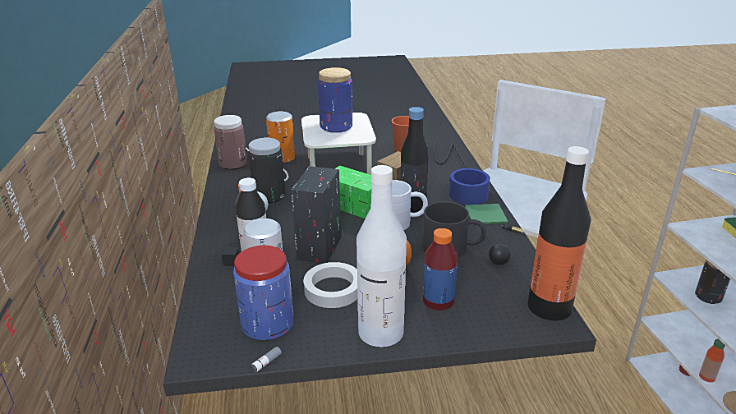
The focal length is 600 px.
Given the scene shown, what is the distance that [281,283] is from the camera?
37.23 inches

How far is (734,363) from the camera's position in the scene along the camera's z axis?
6.383 ft

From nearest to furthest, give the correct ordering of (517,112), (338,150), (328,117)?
1. (328,117)
2. (338,150)
3. (517,112)

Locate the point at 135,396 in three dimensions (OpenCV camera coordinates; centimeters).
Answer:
(-59.5, 48.4, 153.6)

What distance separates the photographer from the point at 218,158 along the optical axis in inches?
60.46

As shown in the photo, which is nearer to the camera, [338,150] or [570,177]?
[570,177]

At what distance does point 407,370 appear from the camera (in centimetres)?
96.5

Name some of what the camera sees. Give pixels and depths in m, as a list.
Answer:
- jar (267,167): 1.336 m
- bottle (561,243): 0.951 m
- mug (457,229): 1.153 m

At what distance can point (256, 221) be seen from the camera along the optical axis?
3.550 ft

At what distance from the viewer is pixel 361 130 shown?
4.832 ft

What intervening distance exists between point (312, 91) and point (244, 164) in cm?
59.9

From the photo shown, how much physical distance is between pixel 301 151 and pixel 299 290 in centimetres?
61.2

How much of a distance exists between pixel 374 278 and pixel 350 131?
25.01 inches

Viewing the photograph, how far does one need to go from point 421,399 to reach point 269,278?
1332mm

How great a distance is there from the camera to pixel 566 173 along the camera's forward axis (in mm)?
923

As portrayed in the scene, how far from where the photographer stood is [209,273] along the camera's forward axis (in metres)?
1.150

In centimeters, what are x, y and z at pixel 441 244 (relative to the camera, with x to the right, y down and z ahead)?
(12.3, 6.2, 100.2)
